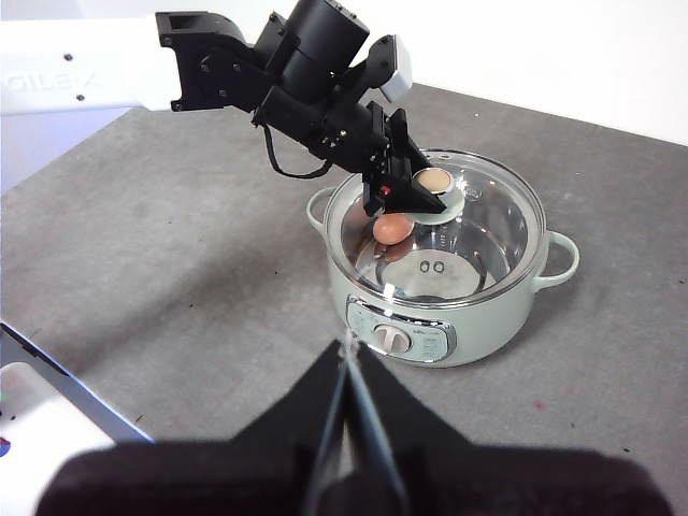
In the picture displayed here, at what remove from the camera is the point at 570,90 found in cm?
80.4

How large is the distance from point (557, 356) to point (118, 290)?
0.581 meters

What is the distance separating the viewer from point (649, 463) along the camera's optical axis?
18.54 inches

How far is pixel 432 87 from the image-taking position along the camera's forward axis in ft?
3.082

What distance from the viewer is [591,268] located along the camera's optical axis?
2.058 ft

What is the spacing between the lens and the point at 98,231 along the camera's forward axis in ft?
2.517

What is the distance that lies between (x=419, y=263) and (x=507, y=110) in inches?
15.83

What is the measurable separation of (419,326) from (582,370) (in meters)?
0.209

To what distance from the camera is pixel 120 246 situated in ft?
2.431

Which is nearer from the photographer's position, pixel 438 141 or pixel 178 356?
pixel 178 356

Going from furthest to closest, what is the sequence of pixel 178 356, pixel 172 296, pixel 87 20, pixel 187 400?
pixel 172 296
pixel 178 356
pixel 187 400
pixel 87 20

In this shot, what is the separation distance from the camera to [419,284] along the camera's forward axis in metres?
0.611

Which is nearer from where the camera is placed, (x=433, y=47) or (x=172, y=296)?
(x=172, y=296)

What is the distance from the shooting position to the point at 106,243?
2.458ft

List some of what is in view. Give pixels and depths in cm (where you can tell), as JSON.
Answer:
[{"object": "reddish-brown egg", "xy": [393, 226], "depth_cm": 60.3}, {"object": "glass lid", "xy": [484, 226]}, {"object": "pot", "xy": [484, 323], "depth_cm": 48.3}]

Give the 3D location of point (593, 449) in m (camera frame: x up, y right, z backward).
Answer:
(-0.193, 0.240, -0.485)

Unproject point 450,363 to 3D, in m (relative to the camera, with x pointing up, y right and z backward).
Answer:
(-0.116, 0.106, -0.525)

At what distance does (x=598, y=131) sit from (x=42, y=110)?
78.0 centimetres
